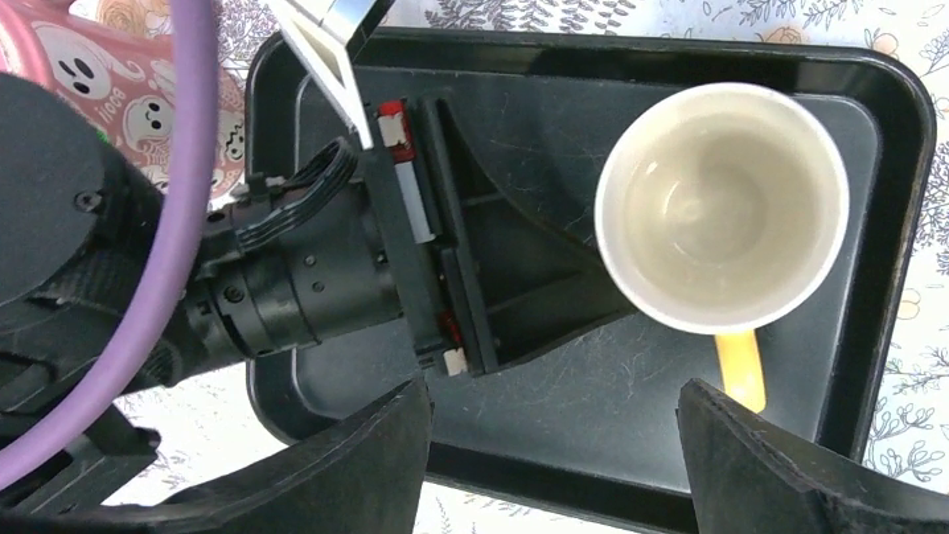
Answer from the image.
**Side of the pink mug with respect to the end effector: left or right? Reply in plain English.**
To center on the pink mug, the arm must translate left.

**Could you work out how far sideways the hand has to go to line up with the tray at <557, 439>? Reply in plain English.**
To be in line with the tray at <557, 439>, the fingertips should slide 0.1 cm to the right.

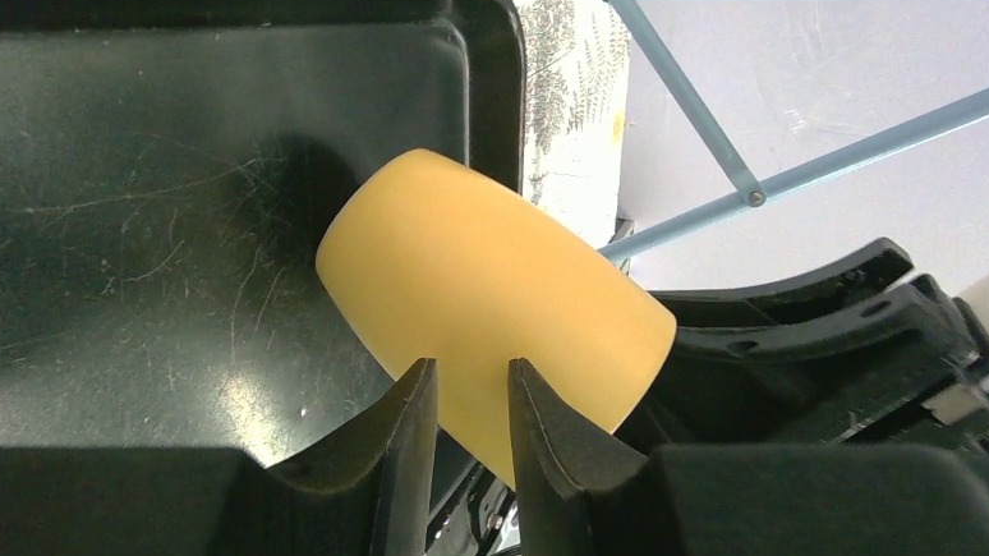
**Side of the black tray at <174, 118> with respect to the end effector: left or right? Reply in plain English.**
To center on the black tray, the arm must translate left.

